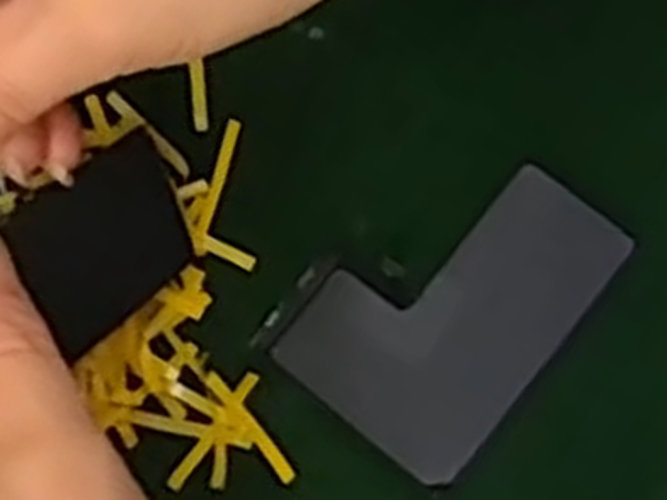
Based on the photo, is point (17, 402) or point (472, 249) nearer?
point (17, 402)

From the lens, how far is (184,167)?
329 mm

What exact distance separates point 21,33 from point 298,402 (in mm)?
122

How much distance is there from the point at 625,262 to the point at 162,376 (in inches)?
4.49

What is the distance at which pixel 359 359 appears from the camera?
12.31 inches

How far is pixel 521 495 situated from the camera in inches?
11.93

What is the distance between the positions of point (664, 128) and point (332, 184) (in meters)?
0.084

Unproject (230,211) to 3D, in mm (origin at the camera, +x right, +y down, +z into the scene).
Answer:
(-25, -10, 326)

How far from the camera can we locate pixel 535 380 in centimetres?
30.6

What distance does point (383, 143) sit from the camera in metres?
0.322

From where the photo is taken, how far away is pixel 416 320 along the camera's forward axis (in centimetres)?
31.1

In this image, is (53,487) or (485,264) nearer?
(53,487)

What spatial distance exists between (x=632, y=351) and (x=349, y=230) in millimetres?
74

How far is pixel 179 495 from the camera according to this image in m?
0.319

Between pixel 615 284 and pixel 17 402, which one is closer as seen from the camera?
pixel 17 402

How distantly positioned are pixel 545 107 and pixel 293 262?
7.3 centimetres

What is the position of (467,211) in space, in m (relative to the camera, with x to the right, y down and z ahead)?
(0.033, -0.009, 0.315)

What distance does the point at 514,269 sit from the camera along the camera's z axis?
309 millimetres

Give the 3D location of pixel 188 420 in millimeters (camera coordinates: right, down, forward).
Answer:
(-34, 41, 321)

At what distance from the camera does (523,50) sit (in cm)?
32.5

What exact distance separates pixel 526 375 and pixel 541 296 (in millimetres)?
19
